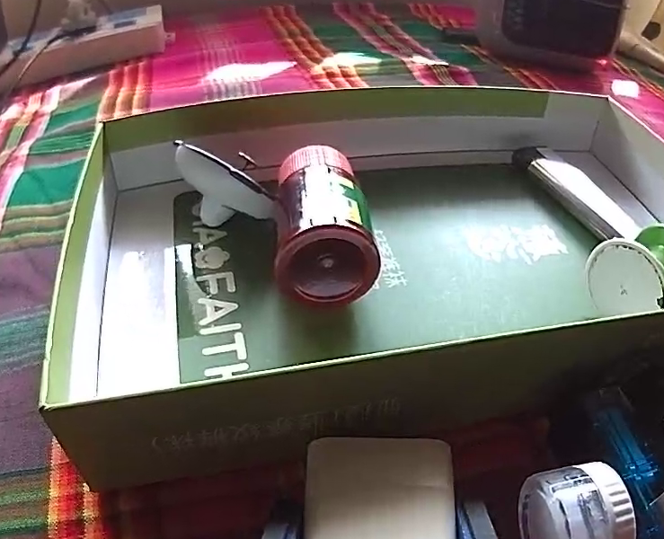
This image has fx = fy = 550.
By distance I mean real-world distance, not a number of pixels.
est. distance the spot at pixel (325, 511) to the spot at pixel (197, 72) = 32 cm
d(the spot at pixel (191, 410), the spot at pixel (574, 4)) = 40 cm
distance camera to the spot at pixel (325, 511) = 10 cm
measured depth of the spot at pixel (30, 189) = 24 cm
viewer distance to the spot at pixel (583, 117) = 26 cm
